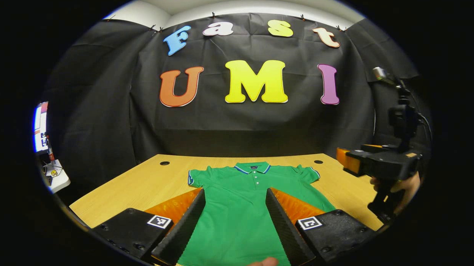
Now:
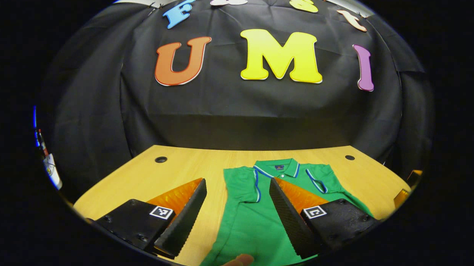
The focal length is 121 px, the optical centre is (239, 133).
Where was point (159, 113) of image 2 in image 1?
[163, 127]
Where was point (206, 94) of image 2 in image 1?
[199, 114]
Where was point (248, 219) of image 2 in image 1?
[225, 196]
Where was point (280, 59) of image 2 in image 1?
[254, 85]
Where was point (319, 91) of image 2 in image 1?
[285, 109]
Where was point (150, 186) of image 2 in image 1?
[158, 180]
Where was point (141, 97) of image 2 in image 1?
[148, 113]
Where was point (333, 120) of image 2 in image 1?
[302, 130]
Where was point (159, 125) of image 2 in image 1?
[163, 137]
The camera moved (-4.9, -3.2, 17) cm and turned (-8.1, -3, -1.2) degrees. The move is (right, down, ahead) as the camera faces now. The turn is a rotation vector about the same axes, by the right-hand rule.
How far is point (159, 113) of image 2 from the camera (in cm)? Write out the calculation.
Match in image 1: (163, 127)
Lens distortion: too large to triangulate
Depth by eye ~ 47.3 cm
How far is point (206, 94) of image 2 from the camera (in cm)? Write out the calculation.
Match in image 1: (199, 114)
Lens distortion: too large to triangulate
Depth by eye ~ 45.1 cm
